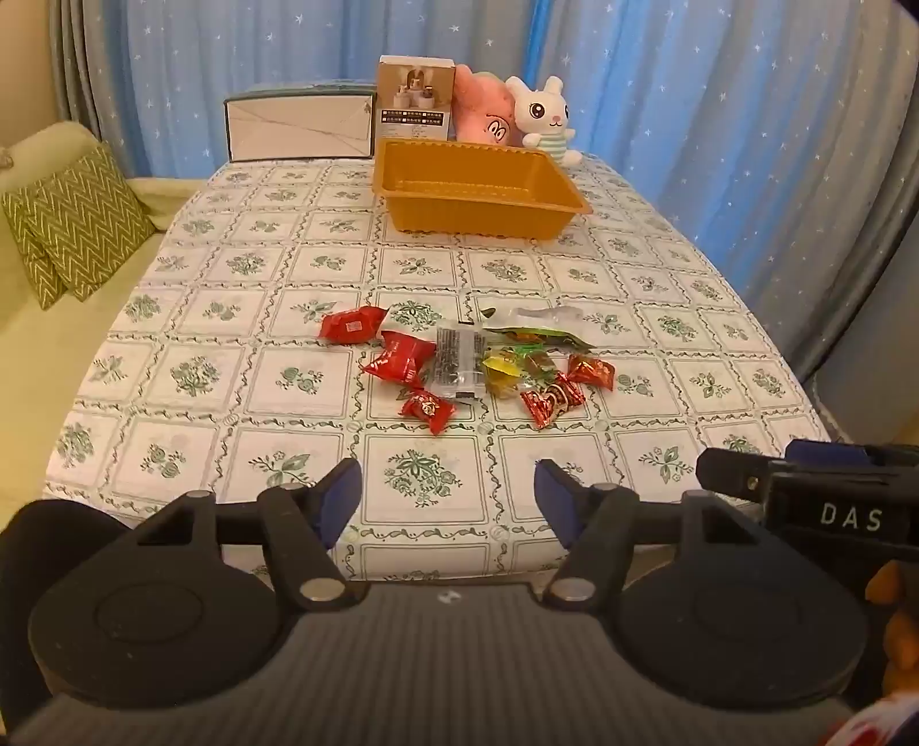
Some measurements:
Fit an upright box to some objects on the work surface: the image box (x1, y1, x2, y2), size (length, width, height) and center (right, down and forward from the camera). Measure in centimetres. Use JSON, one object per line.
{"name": "red candy packet", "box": [401, 390, 456, 436], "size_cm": [3.3, 2.6, 2.0], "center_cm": [-2.3, 2.9, 32.7]}
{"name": "red candy packet", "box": [362, 331, 436, 388], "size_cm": [5.2, 4.6, 2.8], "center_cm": [-4.8, -1.1, 35.2]}
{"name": "red candy packet", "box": [520, 373, 585, 430], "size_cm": [5.3, 3.2, 1.6], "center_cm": [7.8, 2.2, 35.2]}
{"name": "clear plastic snack packet", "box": [426, 324, 486, 399], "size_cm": [7.4, 4.4, 2.1], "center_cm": [-0.1, -0.7, 36.2]}
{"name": "red candy packet", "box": [567, 354, 615, 391], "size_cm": [4.4, 2.6, 1.9], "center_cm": [11.9, 0.1, 37.7]}
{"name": "red candy packet", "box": [319, 306, 387, 344], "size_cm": [5.9, 2.4, 3.0], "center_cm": [-9.3, -4.0, 37.0]}

